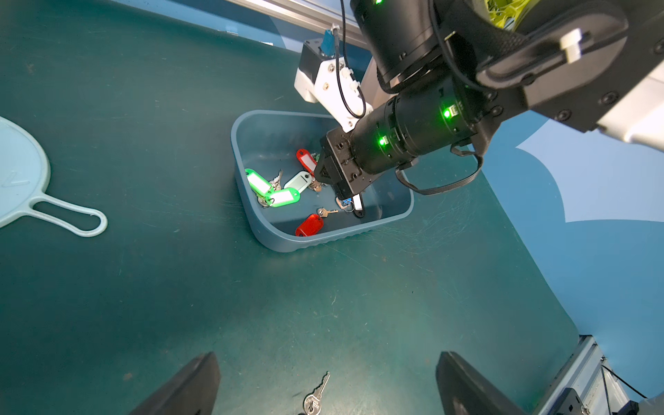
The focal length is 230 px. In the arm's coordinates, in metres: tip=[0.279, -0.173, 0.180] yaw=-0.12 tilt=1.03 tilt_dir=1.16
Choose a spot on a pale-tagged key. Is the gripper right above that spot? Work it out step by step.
Pale-tagged key: pixel (312, 401)
Where the gripper would land: (253, 354)
Offset right in the image ≈ 0.064 m
Offset up in the image ≈ -0.039 m
Image right, in the arm's axes = (cos(yaw), sin(yaw)) = (cos(-0.12), sin(-0.12)) = (0.993, -0.120)
Image up, in the arm's axes = (-sin(yaw), cos(yaw)) = (0.120, 0.993)
Move = offset right × image right + offset up × image up = 0.064 × (0.993, -0.120) + (-0.039) × (0.120, 0.993) = (0.059, -0.046) m
Target = tip + move = (0.279, -0.173) + (0.059, -0.046) = (0.338, -0.219) m
Length of the move = √(0.059² + (-0.046)²) = 0.075 m
Lined up (within 0.02 m)? 0.075 ≥ 0.02, so no
